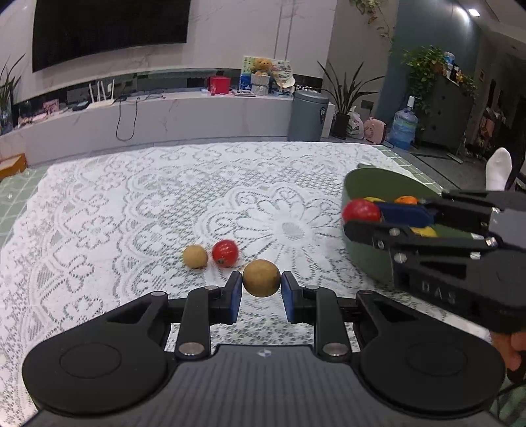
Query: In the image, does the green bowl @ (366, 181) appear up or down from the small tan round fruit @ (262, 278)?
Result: up
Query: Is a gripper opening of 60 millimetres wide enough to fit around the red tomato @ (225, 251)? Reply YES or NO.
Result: YES
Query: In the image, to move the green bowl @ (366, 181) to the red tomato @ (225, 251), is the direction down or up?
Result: down
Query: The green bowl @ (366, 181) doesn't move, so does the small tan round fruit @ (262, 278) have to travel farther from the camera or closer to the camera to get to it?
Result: farther
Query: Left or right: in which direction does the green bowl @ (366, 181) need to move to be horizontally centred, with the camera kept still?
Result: left
